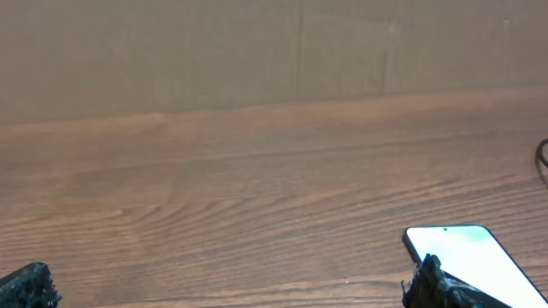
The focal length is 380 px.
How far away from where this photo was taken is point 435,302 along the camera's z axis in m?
0.092

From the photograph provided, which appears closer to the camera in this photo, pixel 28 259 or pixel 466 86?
pixel 28 259

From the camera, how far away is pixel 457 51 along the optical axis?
0.653 meters

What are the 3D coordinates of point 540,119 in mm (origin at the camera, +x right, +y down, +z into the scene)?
(383, -50, 578)

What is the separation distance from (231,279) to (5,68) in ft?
1.609

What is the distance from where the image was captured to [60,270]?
0.308m

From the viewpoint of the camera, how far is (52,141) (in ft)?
1.677

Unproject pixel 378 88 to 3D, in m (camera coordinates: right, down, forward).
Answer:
(0.175, -0.112, 0.659)

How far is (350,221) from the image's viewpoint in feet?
1.228

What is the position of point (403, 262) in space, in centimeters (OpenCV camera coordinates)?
(10.9, 9.2, 33.0)

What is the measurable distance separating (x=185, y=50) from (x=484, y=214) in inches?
17.48

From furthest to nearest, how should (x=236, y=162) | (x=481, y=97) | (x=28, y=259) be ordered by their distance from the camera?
(x=481, y=97) → (x=236, y=162) → (x=28, y=259)

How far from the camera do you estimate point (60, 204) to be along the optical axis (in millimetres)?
387

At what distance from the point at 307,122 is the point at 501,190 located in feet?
0.836

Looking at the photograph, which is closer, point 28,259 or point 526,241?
point 28,259

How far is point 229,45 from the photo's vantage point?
1.897 ft

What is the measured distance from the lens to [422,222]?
0.376 m

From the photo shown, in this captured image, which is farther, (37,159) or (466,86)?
(466,86)

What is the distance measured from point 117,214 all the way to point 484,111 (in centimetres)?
54.7

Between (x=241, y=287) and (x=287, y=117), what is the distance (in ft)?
1.079

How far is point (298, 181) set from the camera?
432mm

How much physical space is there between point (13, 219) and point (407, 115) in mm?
535

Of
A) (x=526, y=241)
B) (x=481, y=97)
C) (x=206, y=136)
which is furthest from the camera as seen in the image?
(x=481, y=97)
